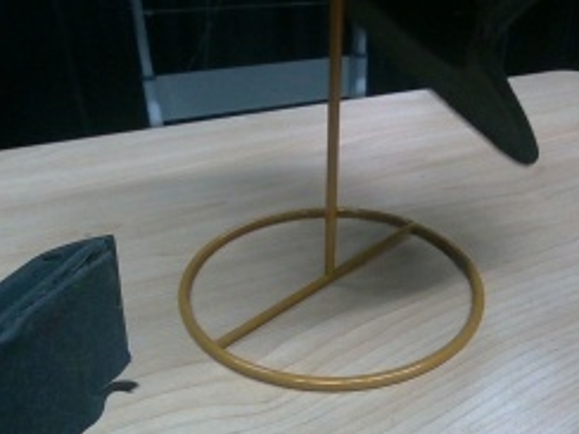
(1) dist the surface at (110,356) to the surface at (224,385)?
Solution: ~139 mm
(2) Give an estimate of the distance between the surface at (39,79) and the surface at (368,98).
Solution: ~1313 mm
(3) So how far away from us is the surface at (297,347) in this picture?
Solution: ~235 mm
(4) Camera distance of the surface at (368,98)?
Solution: ~612 mm
